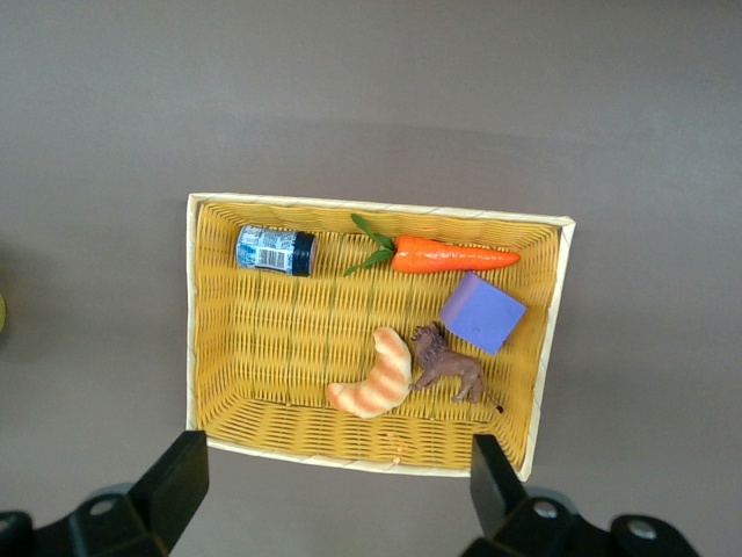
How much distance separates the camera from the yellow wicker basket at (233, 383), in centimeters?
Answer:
Maybe 54.6 cm.
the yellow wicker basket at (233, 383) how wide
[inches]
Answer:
15.0 in or so.
